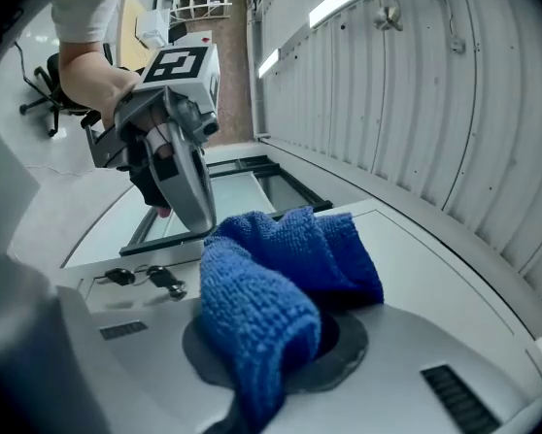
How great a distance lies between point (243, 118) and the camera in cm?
361.0

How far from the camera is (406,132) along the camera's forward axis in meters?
0.757

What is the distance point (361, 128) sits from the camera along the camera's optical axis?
115.1 centimetres

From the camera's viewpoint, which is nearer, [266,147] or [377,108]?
[377,108]

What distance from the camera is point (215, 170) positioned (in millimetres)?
3003

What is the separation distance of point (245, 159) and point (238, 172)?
904 mm

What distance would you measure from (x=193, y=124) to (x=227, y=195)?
1.975 metres

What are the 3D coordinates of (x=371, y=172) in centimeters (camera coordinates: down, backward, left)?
(-42.9, -120.8, -97.7)

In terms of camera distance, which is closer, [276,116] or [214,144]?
[276,116]

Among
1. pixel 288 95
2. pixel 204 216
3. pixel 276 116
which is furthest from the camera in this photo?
pixel 276 116

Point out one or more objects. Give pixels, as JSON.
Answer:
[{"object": "cloth", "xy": [268, 290]}]

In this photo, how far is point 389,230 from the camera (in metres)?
0.161

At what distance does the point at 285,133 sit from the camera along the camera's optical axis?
2844mm

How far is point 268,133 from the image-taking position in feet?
12.635

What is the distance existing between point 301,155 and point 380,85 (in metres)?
1.373

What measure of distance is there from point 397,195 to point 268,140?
340.1 cm

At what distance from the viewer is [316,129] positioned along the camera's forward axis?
6.131ft

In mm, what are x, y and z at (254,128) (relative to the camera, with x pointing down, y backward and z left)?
(-2483, -3725, 478)
